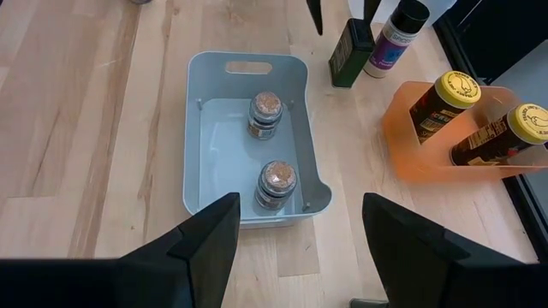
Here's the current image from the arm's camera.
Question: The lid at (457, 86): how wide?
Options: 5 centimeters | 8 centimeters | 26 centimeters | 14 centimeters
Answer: 5 centimeters

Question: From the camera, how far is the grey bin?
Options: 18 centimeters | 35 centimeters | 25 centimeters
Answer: 35 centimeters

